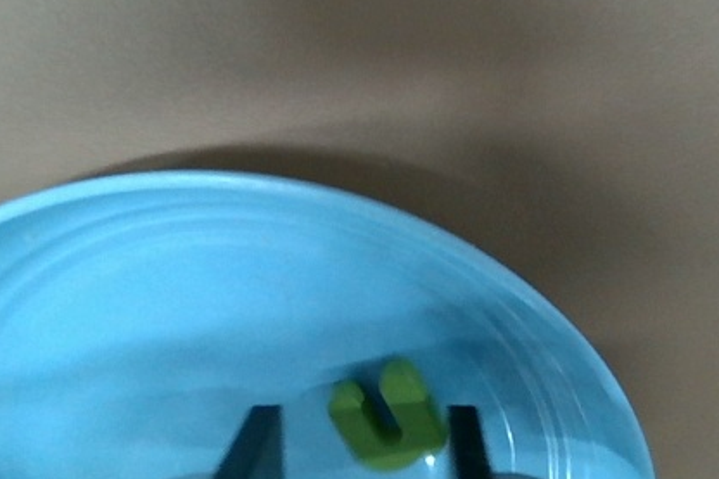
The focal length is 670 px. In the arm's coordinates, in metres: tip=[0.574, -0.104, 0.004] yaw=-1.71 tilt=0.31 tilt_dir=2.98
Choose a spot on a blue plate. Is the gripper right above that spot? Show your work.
Blue plate: pixel (56, 339)
Going straight down, the gripper lands at: (362, 442)
Offset right in the picture: about -0.068 m
Offset up in the picture: about 0.032 m
Picture right, in the arm's axes = (cos(yaw), sin(yaw)) = (cos(-1.71), sin(-1.71)) = (-0.139, -0.990)
Picture up, in the arm's axes = (-sin(yaw), cos(yaw)) = (0.990, -0.139)
Move = offset right * picture right + offset up * picture up = -0.068 * (-0.139, -0.990) + 0.032 * (0.990, -0.139) = (0.041, 0.063) m
Goal = tip + move = (0.574, -0.104) + (0.041, 0.063) = (0.615, -0.041) m
Distance to move = sqrt(0.041^2 + 0.063^2) = 0.075 m
Lined up (within 0.02 m)? 0.075 >= 0.02, so no
